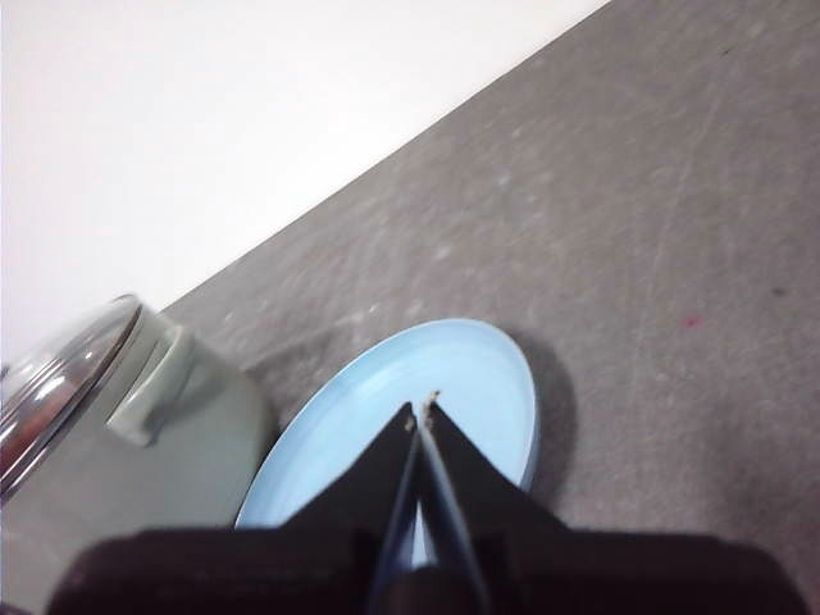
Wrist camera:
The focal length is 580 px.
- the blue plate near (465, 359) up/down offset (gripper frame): down 3.2 inches
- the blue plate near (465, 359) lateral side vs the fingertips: right
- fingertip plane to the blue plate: 7.6 inches
